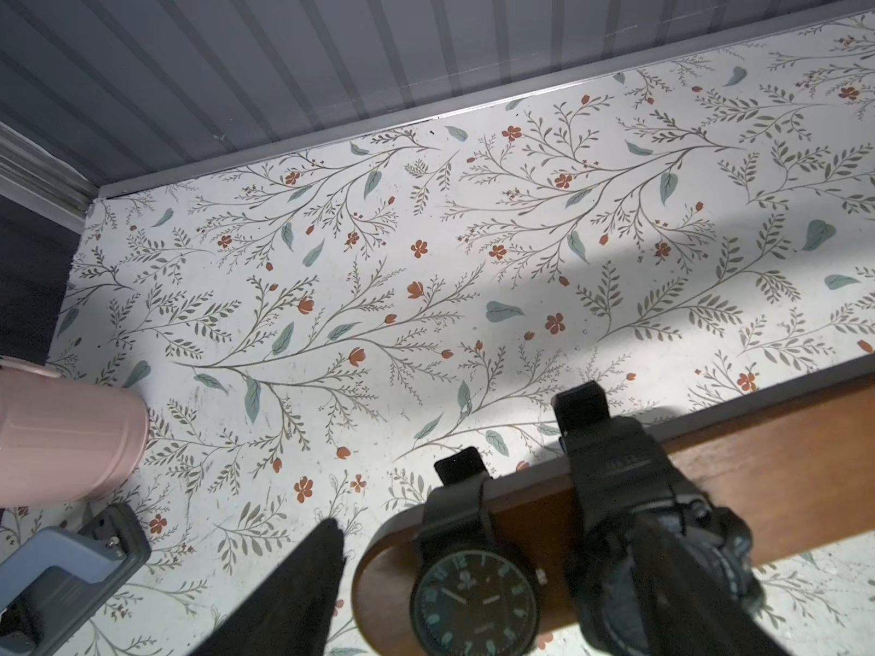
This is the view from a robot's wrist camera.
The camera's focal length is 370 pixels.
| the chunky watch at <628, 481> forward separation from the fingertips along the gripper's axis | 0.6 inches |
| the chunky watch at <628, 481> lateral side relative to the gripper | right |
